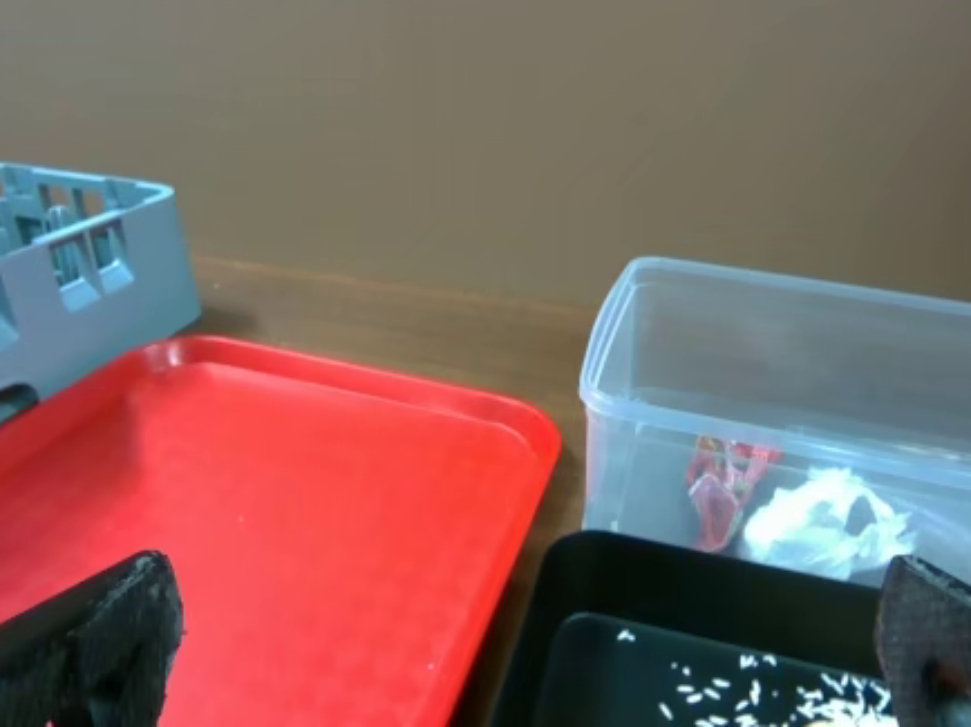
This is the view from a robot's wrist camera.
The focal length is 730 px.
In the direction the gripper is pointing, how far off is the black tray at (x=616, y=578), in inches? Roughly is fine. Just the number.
7
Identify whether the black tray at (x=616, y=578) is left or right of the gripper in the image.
right
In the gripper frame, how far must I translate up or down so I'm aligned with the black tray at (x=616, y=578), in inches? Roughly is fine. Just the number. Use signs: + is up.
-7
